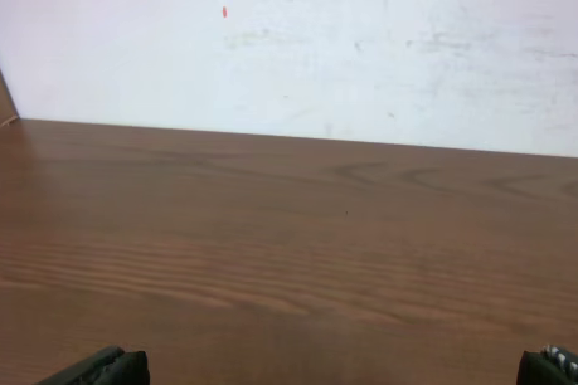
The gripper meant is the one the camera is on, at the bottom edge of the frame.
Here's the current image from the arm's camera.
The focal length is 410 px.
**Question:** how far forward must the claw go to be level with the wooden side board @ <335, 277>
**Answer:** 23.7 centimeters

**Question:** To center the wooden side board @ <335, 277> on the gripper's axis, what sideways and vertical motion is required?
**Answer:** 0.1 centimeters left and 12.9 centimeters down

